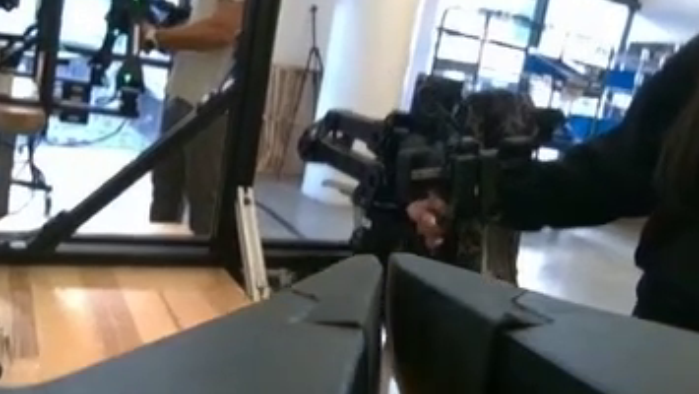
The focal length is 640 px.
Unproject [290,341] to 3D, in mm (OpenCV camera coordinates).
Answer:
(-6, 14, 61)

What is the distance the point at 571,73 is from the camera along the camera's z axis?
5.258m

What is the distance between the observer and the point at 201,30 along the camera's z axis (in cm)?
228.1

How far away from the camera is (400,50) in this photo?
15.362 ft

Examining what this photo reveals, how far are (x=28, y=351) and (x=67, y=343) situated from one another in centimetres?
3.5

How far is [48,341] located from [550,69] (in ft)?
17.005

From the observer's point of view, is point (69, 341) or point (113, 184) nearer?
point (69, 341)

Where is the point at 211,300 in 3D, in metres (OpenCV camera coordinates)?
(-0.155, 0.116, 0.714)

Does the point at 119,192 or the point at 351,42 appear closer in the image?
the point at 119,192

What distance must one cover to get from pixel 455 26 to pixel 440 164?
14.716ft

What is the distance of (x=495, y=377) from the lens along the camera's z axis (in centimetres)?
6.8

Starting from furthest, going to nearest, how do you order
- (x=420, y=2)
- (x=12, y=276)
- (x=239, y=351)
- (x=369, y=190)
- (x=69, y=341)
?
(x=420, y=2) → (x=369, y=190) → (x=12, y=276) → (x=69, y=341) → (x=239, y=351)

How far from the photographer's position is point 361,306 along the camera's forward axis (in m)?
0.074

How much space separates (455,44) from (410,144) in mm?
4426

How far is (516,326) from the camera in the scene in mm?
68

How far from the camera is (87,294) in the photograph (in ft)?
2.193

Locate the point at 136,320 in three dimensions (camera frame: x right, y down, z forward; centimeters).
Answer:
(-21.1, 12.2, 62.8)

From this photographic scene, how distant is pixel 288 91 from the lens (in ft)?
17.207

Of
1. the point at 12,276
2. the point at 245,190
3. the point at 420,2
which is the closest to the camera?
the point at 12,276

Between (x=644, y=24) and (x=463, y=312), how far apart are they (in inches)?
235.40

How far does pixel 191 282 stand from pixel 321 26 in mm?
4530

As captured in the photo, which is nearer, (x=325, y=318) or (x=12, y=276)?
(x=325, y=318)

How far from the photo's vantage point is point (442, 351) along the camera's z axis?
0.081 m
